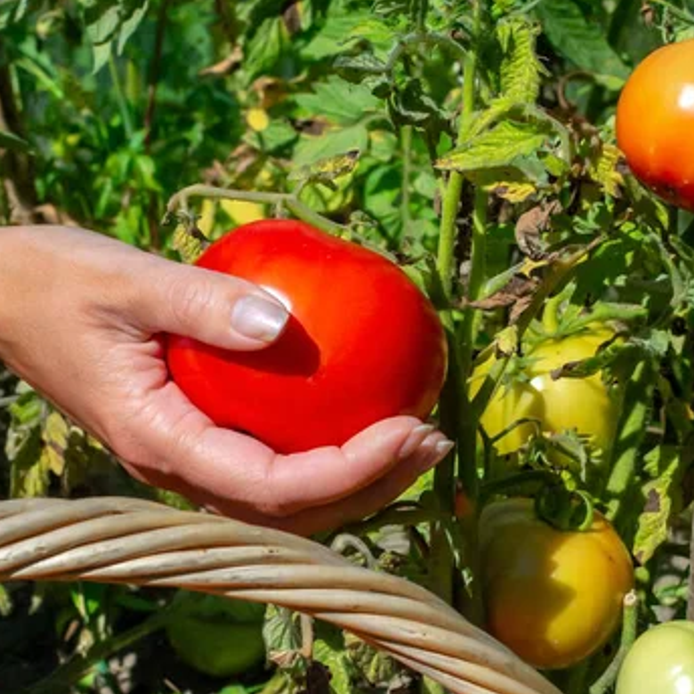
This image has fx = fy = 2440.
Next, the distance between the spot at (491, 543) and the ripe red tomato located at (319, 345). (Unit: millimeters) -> 144 mm
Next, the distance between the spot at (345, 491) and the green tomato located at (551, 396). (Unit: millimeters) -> 197 mm
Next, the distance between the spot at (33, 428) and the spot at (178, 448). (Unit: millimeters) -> 310 mm
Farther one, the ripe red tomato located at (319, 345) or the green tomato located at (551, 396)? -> the green tomato
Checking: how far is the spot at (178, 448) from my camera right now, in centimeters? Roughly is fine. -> 87 cm
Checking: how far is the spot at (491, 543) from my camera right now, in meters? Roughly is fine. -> 0.93 m
